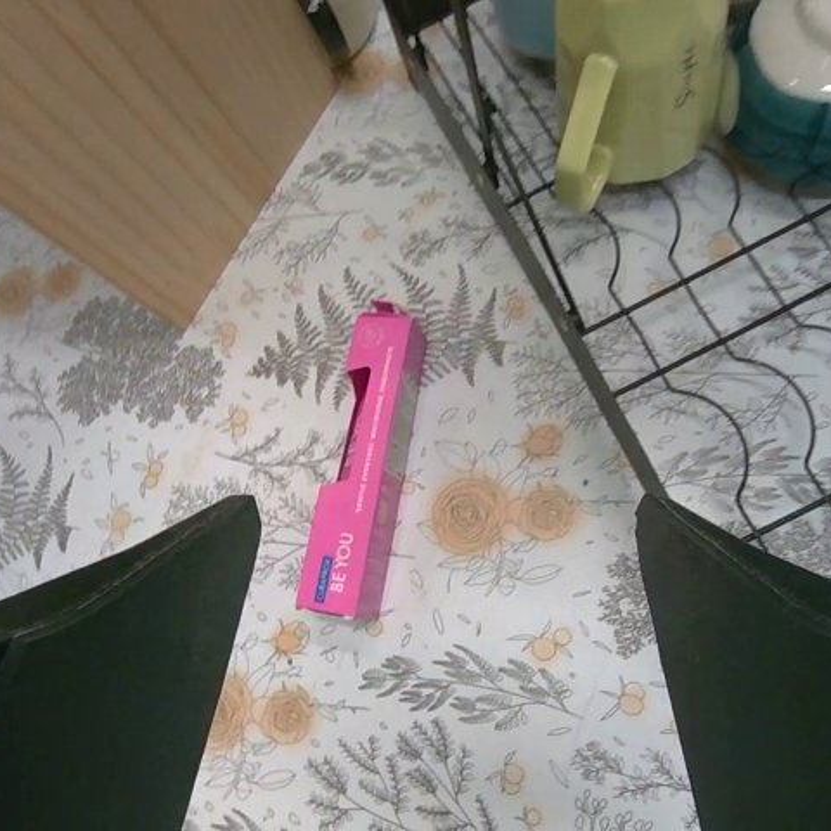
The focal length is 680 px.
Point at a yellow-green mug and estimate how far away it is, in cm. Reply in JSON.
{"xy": [648, 77], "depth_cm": 30.0}
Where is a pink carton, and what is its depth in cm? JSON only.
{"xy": [355, 506], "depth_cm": 33.9}
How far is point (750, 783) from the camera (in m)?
0.09
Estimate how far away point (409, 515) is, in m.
0.37
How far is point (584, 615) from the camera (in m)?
0.34
